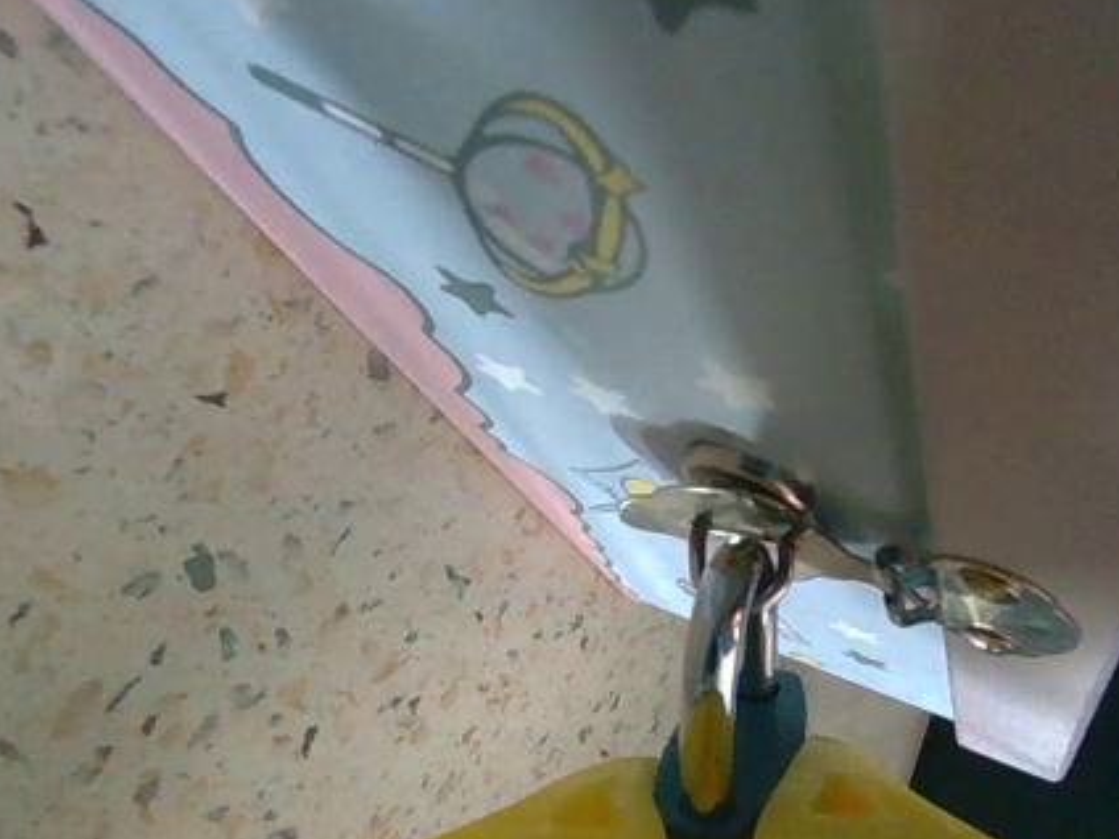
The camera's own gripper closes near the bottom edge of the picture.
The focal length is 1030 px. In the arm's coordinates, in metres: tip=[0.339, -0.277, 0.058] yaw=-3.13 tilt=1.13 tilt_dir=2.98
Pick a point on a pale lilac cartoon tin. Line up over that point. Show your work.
Pale lilac cartoon tin: pixel (642, 17)
Where the gripper would land: (321, 645)
Gap right in the picture ≈ -0.003 m
Gap up in the picture ≈ 0.069 m
Picture right, in the arm's axes = (cos(yaw), sin(yaw)) = (cos(-3.13), sin(-3.13)) = (-1.000, -0.012)
Picture up, in the arm's axes = (-sin(yaw), cos(yaw)) = (0.012, -1.000)
Move = gap right × picture right + gap up × picture up = -0.003 × (-1.000, -0.012) + 0.069 × (0.012, -1.000) = (0.004, -0.069) m
Goal = tip + move = (0.339, -0.277) + (0.004, -0.069) = (0.343, -0.346) m
Distance to move = √(0.004² + (-0.069)²) = 0.069 m
Lined up before moving (within 0.02 m)? 0.069 ≥ 0.02, so no
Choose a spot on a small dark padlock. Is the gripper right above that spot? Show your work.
Small dark padlock: pixel (700, 769)
Where the gripper would land: (321, 645)
Gap right in the picture ≈ -0.004 m
Gap up in the picture ≈ 0.012 m, after correcting for the viewing angle (in raw pixels, the point is below the landing spot)
Picture right, in the arm's axes = (cos(yaw), sin(yaw)) = (cos(-3.13), sin(-3.13)) = (-1.000, -0.012)
Picture up, in the arm's axes = (-sin(yaw), cos(yaw)) = (0.012, -1.000)
Move = gap right × picture right + gap up × picture up = -0.004 × (-1.000, -0.012) + 0.012 × (0.012, -1.000) = (0.004, -0.012) m
Goal = tip + move = (0.339, -0.277) + (0.004, -0.012) = (0.343, -0.289) m
Distance to move = √(0.004² + (-0.012)²) = 0.013 m
Lined up (within 0.02 m)? 0.013 < 0.02, so yes
